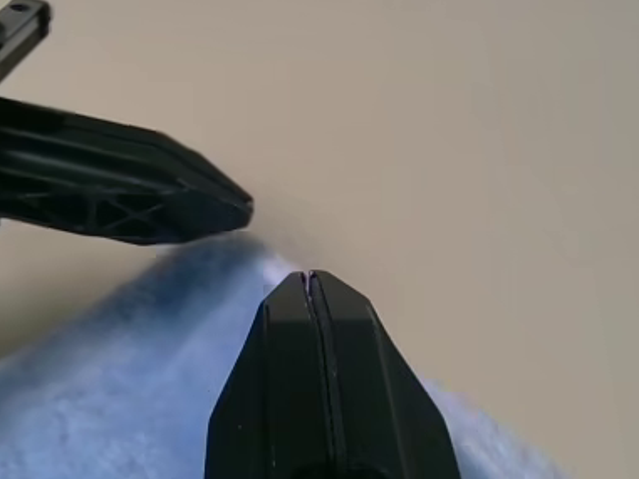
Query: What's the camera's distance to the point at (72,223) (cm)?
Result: Roughly 18 centimeters.
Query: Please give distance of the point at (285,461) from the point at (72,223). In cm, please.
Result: Roughly 13 centimeters.
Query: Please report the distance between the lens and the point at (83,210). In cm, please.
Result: Roughly 18 centimeters.
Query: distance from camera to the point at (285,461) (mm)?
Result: Roughly 81 millimeters.
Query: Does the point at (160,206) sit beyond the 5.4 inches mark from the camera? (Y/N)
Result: Y.
